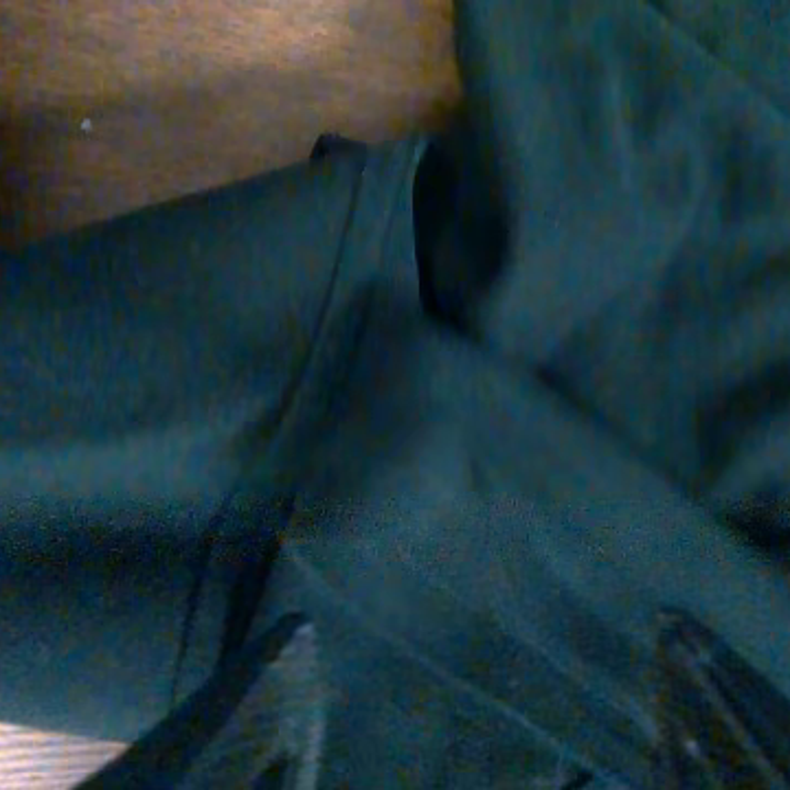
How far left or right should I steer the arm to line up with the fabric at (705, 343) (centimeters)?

6.1 cm right

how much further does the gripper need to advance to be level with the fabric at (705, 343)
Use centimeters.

about 11.7 cm

